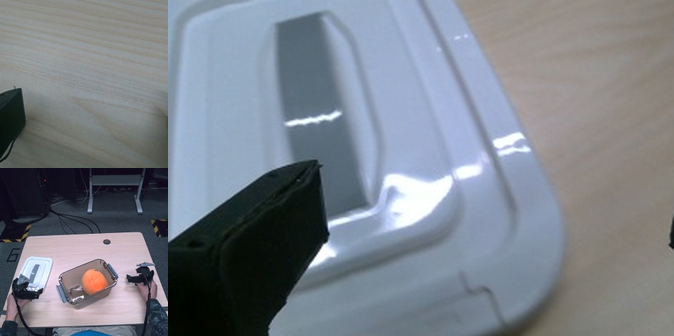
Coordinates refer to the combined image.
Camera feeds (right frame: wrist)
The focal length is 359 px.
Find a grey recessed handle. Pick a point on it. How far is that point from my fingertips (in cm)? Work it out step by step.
Where the fingertips would meet: pixel (498, 178), depth ≈ 11.4 cm
Grey recessed handle: pixel (331, 147), depth ≈ 16.9 cm
Ahead = object depth - fingertip depth = 16.9 - 11.4 = 5.5 cm
Right of the fingertips ≈ -7.4 cm
Down from the fingertips ≈ -1.1 cm
Distance = √(ahead² + right² + down²) = √(5.5² + (-7.4)² + (-1.1)²) = 9.3 cm
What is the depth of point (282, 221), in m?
0.068
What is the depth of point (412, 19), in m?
0.207
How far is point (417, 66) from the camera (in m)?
0.193
